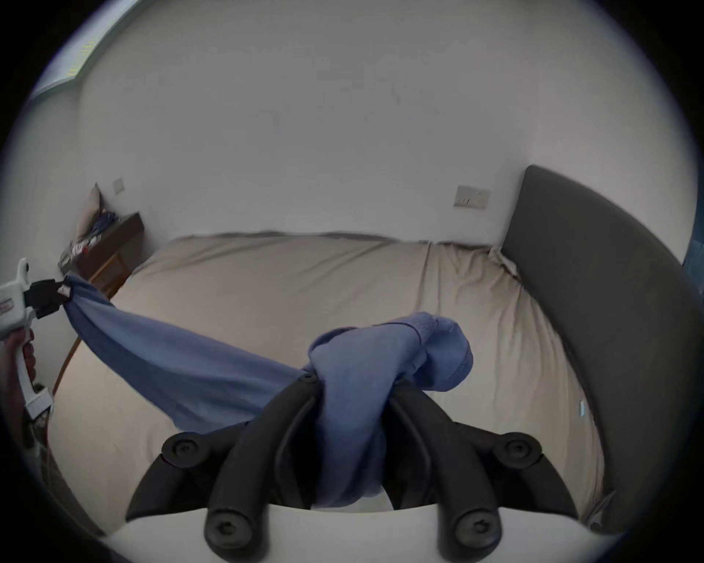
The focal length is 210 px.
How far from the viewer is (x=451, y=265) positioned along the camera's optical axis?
80.7 centimetres

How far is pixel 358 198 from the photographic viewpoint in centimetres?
85.6

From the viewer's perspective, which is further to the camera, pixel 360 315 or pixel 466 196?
pixel 466 196

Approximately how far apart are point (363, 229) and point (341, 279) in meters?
0.341

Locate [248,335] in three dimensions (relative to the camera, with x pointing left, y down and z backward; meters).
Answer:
(0.285, 0.146, -0.517)

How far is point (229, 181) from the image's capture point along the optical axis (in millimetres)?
796

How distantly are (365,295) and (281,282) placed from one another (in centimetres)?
29.2

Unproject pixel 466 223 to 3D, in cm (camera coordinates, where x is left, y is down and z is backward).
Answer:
(-55.3, -28.1, -88.8)

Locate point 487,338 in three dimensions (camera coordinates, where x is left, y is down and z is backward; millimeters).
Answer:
(-398, 166, -512)

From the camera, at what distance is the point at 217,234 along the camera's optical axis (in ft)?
3.198

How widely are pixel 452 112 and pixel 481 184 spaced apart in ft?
1.127

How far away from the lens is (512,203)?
78.3cm

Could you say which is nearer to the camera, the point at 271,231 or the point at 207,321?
the point at 207,321

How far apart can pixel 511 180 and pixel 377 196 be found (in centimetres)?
66.6

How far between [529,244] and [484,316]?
45.8 centimetres

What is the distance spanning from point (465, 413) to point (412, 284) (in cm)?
44.5

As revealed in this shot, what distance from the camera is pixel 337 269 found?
76.3 cm

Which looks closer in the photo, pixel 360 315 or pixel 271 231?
pixel 360 315

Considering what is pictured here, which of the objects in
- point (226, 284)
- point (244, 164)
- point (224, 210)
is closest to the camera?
point (226, 284)

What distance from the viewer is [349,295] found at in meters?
0.653

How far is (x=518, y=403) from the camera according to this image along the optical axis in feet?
1.144

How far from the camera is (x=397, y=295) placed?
65.8 centimetres

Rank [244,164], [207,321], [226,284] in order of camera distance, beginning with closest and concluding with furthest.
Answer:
[207,321] < [226,284] < [244,164]
